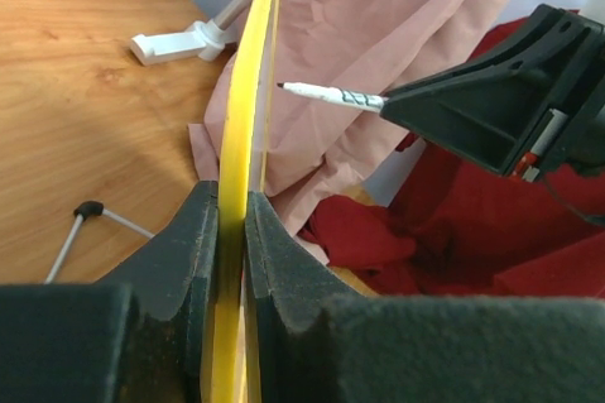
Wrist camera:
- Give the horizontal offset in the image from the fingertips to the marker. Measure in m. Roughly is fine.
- right: 0.06 m
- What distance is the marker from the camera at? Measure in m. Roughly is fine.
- 0.35 m
